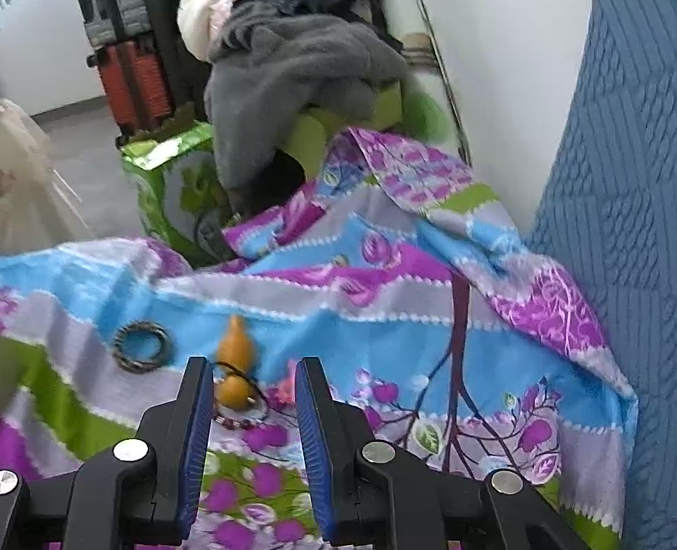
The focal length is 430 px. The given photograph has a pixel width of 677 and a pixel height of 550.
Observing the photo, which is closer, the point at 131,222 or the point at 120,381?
the point at 120,381

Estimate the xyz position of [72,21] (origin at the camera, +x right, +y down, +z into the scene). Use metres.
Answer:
(-1.294, -1.320, 1.588)

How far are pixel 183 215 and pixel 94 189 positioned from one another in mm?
811

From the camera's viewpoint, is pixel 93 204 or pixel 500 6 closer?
pixel 500 6

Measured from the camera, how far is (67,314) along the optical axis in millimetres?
355

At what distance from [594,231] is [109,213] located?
1343mm

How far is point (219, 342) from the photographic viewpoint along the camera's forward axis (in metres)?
0.32

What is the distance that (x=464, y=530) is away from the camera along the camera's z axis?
0.07 meters

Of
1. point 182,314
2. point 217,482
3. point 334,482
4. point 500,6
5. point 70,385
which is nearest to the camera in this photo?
point 334,482

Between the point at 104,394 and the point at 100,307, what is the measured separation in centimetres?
8.6

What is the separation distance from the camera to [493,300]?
0.33m

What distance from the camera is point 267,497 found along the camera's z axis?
25.0cm

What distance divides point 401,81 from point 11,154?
75.1 cm

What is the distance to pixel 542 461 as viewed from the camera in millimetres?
237

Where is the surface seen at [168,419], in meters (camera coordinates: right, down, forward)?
(-0.037, 0.033, 0.086)

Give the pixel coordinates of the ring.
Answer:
[144, 345]

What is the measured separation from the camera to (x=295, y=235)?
0.55 m

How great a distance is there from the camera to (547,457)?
9.32 inches
